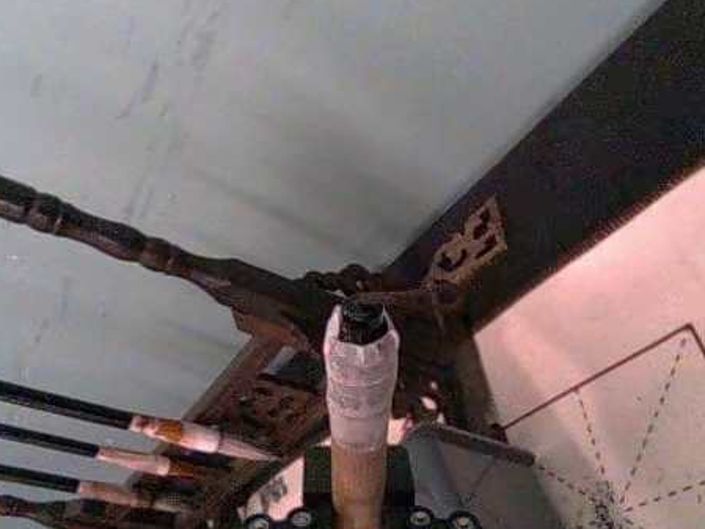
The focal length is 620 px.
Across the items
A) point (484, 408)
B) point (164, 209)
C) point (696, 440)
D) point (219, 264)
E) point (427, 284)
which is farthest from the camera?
point (164, 209)

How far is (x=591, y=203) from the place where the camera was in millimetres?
277

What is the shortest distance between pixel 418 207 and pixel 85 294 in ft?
0.77

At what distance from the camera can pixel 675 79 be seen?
262mm

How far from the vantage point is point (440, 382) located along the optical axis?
10.84 inches

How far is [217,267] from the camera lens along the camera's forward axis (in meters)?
0.24

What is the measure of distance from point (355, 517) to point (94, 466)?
572mm

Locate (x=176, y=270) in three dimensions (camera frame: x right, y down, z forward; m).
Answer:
(-0.066, 0.002, 0.229)

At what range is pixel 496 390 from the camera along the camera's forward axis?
28.6 centimetres

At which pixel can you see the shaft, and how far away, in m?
(360, 504), 0.152 m

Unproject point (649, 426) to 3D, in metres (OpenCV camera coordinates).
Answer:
(0.104, 0.057, 0.219)

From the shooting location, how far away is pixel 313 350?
25.0 centimetres

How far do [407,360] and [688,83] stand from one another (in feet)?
0.53

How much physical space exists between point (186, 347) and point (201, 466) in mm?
152

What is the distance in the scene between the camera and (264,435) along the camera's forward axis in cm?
32.5

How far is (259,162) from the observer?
0.34m

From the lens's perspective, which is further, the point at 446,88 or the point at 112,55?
the point at 446,88

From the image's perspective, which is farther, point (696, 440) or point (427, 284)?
point (427, 284)
